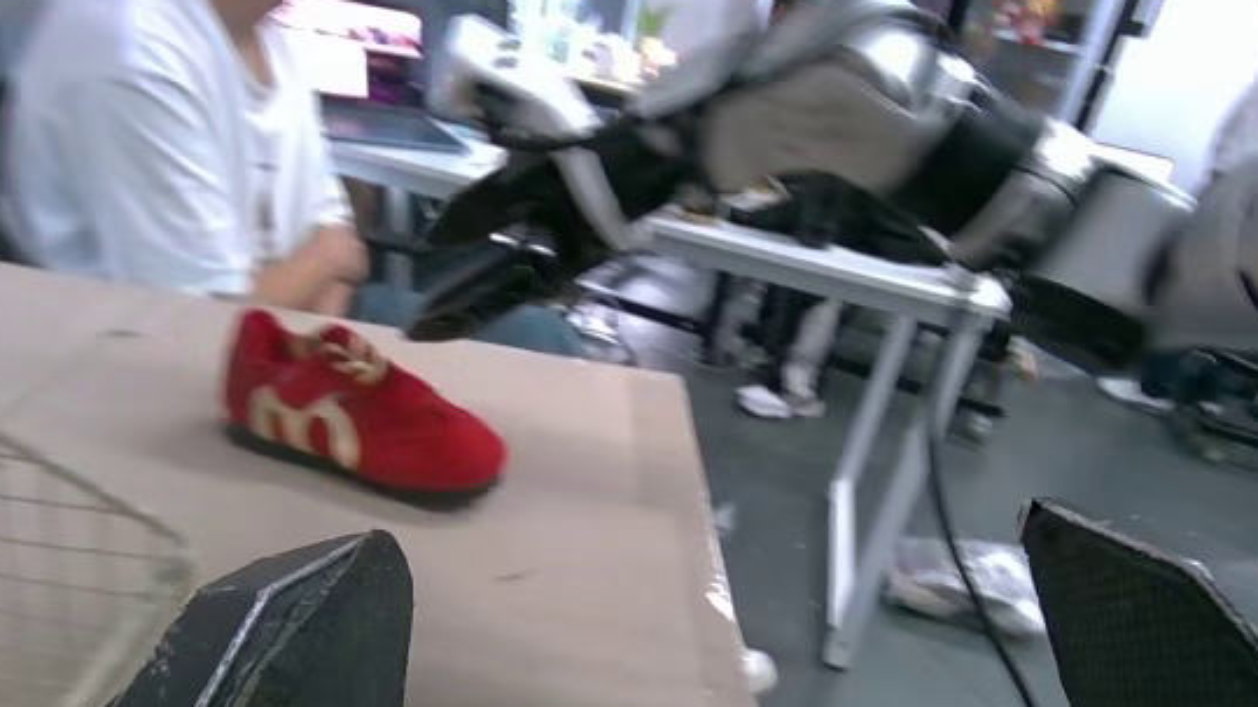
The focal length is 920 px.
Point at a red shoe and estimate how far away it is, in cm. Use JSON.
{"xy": [316, 400], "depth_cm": 46.6}
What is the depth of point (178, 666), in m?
0.07
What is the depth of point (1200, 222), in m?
0.33
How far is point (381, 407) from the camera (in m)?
0.47
